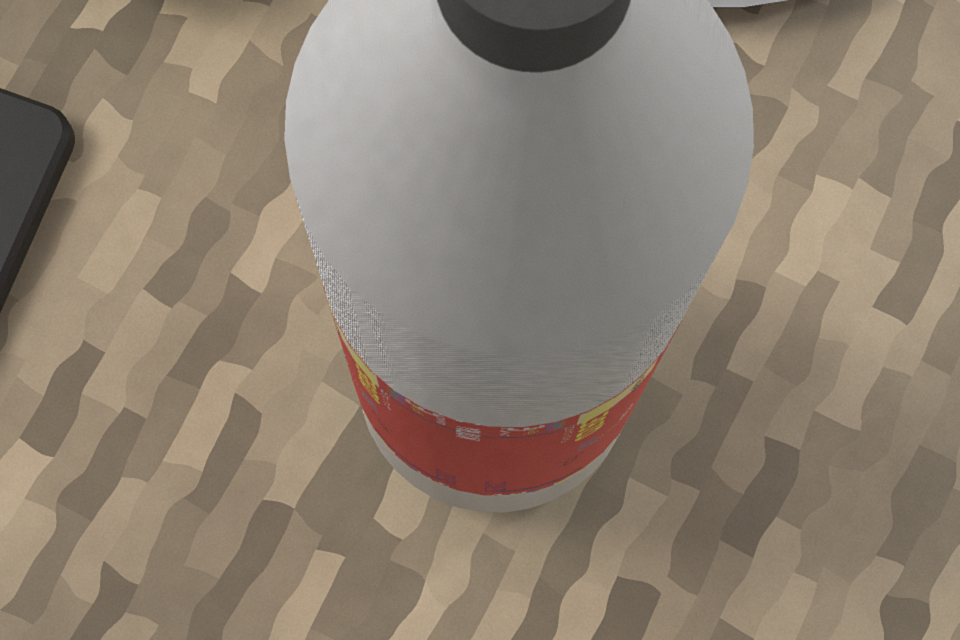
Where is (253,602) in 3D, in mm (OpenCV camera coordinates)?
(-70, 88, 524)

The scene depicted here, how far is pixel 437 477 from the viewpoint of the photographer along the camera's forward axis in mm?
482

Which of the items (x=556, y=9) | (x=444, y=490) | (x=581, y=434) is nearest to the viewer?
(x=556, y=9)

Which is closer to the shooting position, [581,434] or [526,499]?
[581,434]

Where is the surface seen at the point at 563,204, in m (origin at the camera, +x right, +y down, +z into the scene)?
(0.014, -0.019, 0.278)

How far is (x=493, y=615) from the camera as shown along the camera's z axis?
0.52 m

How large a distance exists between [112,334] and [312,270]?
6.7 cm

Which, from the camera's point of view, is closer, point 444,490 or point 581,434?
point 581,434

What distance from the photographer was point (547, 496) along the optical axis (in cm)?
51.7

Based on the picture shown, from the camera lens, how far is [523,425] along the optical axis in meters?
0.38

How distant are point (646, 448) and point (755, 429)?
36mm

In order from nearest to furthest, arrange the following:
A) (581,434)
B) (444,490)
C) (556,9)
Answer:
(556,9), (581,434), (444,490)

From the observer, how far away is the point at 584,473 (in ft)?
1.68

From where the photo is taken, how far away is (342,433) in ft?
1.76

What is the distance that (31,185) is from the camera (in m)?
0.54

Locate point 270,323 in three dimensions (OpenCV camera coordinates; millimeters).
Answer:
(-68, 1, 545)

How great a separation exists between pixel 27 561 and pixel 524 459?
186 millimetres

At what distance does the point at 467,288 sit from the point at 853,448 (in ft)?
0.91

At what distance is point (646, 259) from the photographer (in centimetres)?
29.6

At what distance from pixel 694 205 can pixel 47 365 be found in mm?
303

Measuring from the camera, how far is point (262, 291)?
0.55 metres

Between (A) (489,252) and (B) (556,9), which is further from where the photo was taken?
(A) (489,252)

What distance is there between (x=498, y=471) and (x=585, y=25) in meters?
0.22
